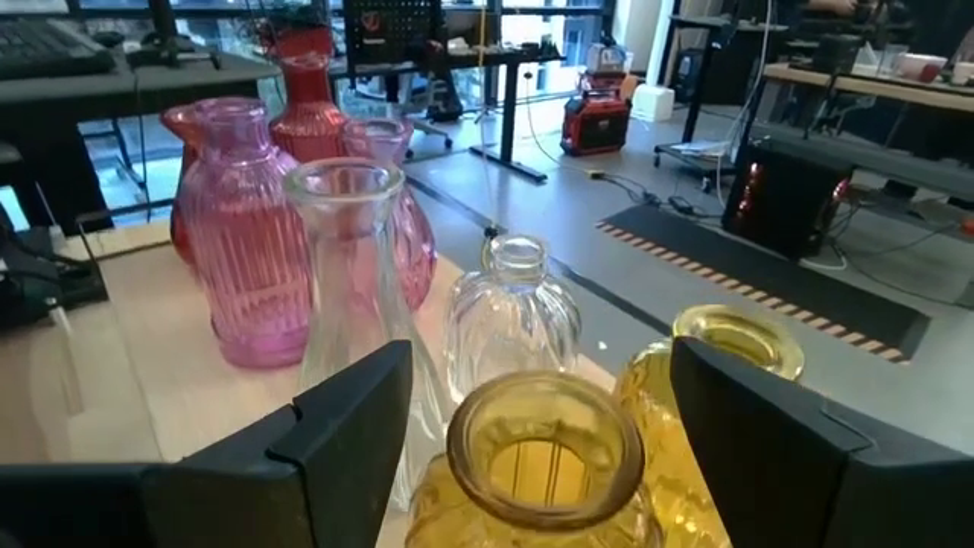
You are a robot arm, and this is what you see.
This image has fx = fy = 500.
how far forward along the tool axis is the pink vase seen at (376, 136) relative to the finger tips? 0.15 meters
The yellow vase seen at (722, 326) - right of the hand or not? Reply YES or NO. YES
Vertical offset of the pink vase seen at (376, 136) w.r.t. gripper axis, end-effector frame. 0.03 meters up
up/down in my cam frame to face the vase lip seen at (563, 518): down
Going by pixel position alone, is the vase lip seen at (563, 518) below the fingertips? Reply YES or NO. YES
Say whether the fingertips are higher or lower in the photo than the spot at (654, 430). higher
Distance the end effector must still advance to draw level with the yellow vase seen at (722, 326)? 0.04 meters
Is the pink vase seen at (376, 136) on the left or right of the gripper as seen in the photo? left
